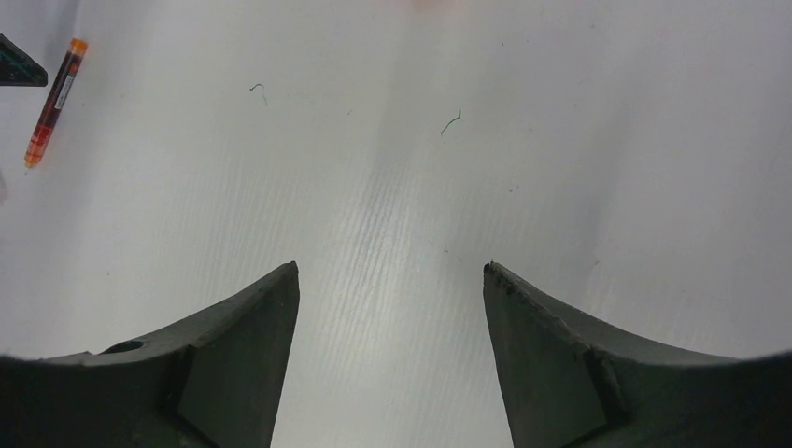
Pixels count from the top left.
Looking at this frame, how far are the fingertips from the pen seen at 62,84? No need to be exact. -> about 0.35 metres
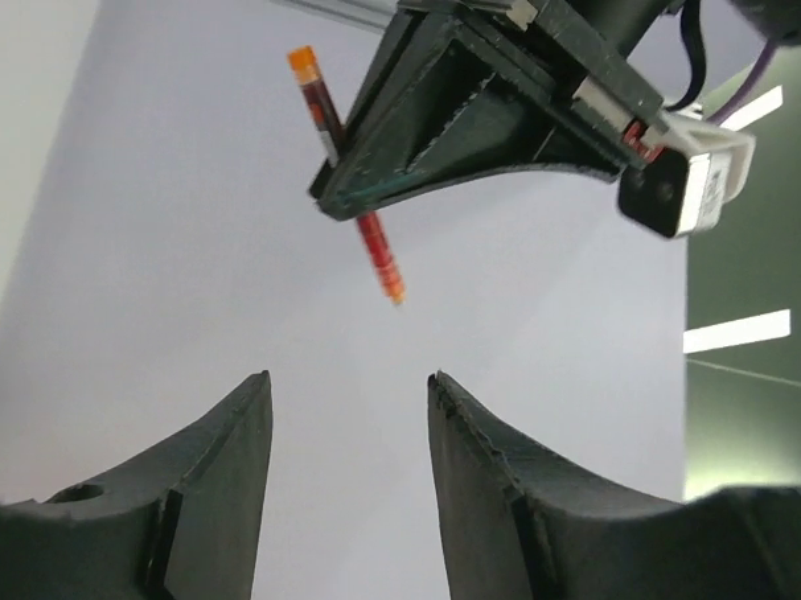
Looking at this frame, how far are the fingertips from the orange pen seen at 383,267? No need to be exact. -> about 0.11 metres
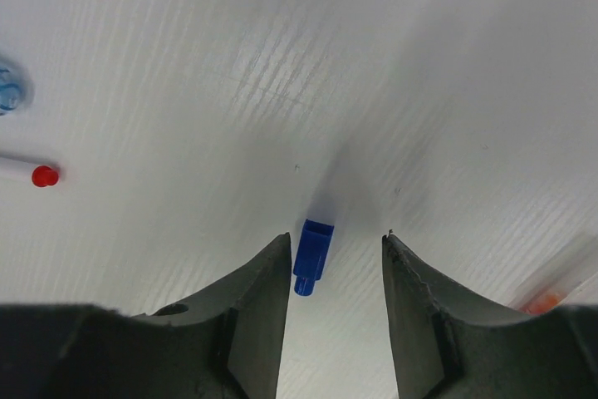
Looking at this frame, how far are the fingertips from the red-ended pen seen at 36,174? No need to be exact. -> about 0.13 metres
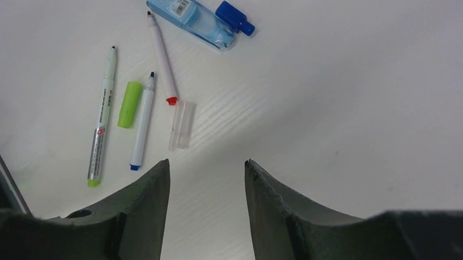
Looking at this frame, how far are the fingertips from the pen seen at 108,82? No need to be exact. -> about 0.14 metres
